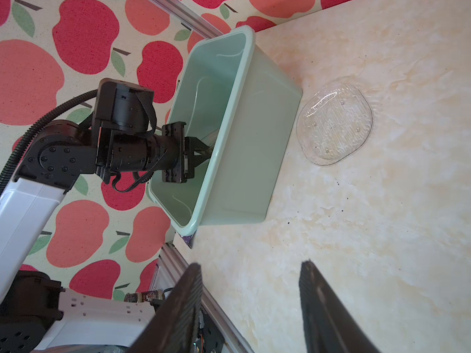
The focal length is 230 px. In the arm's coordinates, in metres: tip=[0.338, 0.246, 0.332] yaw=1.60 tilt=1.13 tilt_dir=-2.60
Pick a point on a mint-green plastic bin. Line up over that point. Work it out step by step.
Mint-green plastic bin: pixel (238, 96)
Going straight down, the gripper lands at: (422, 260)
Gap right in the image ≈ -0.151 m
Gap up in the image ≈ 0.231 m
Image right, in the arm's axes = (cos(yaw), sin(yaw)) = (cos(1.60), sin(1.60)) = (-0.029, 1.000)
Image up, in the arm's axes = (-sin(yaw), cos(yaw)) = (-1.000, -0.029)
Move = gap right × image right + gap up × image up = -0.151 × (-0.029, 1.000) + 0.231 × (-1.000, -0.029) = (-0.227, -0.158) m
Goal = tip + move = (0.338, 0.246) + (-0.227, -0.158) = (0.111, 0.088) m
Distance to move = √((-0.227)² + (-0.158)²) = 0.277 m
Lined up before the move (within 0.02 m)? 0.277 ≥ 0.02, so no
